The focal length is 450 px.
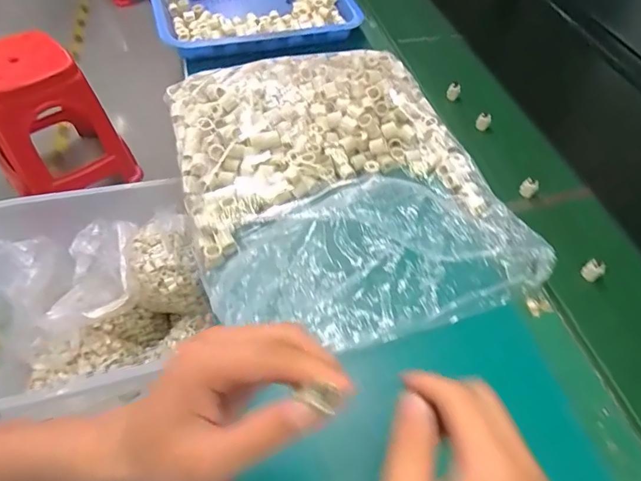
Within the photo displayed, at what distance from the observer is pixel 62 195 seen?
1033 mm

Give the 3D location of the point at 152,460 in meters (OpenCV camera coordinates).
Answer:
(-0.086, 0.112, 0.238)

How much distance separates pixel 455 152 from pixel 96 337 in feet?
2.94

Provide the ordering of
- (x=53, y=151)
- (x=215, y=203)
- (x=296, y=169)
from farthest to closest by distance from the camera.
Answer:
1. (x=53, y=151)
2. (x=296, y=169)
3. (x=215, y=203)

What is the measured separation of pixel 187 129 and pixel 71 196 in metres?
0.61

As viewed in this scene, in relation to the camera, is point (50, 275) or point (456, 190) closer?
point (456, 190)

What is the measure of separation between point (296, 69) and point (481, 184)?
0.31m

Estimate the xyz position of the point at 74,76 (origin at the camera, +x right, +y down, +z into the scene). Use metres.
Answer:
(-0.701, -0.469, 1.345)

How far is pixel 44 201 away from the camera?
101.9cm

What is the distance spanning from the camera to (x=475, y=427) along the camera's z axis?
8.54 inches

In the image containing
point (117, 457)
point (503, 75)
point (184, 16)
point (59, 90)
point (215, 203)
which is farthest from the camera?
point (59, 90)

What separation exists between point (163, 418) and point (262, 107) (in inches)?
17.27

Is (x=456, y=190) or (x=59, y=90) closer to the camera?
(x=456, y=190)

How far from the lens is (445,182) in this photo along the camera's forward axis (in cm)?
57.1

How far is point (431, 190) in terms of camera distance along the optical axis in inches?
21.81

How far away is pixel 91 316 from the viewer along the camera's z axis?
38.06 inches

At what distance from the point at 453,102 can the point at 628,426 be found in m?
0.51

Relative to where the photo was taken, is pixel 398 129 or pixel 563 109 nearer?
pixel 398 129

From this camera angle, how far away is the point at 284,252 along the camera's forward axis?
51.9 cm

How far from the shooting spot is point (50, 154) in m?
1.80

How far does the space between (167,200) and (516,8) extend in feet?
3.02

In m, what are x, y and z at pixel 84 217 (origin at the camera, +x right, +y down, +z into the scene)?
(-0.526, -0.050, 1.047)

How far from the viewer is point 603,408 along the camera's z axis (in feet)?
1.32
